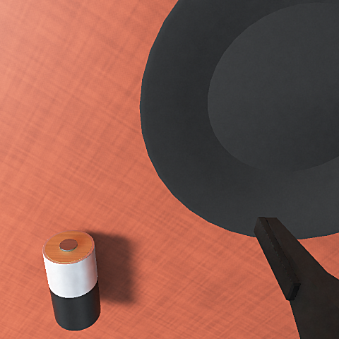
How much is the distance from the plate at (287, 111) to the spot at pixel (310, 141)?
2.2 cm or so.
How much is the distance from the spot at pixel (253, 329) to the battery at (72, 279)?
15.1 cm or so.
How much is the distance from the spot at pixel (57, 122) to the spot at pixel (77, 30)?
5.3 cm or so.
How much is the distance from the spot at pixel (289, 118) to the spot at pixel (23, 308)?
23.9 cm or so.
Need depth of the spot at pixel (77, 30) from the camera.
Close to 18.5 cm.
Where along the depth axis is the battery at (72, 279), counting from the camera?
The battery at (72, 279) sits about 22.7 cm away.
